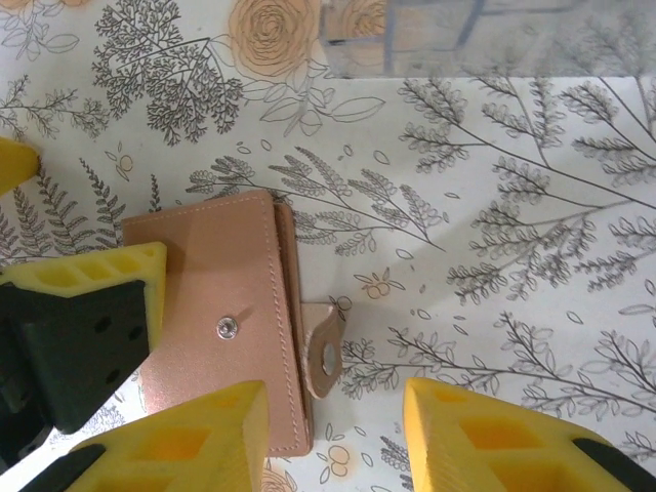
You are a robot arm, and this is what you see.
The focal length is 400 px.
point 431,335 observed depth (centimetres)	15.0
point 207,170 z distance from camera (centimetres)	17.2
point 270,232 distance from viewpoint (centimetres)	15.5
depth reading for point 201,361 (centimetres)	16.6
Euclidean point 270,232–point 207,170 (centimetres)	4.4
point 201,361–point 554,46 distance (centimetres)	17.4
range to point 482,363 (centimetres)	14.5
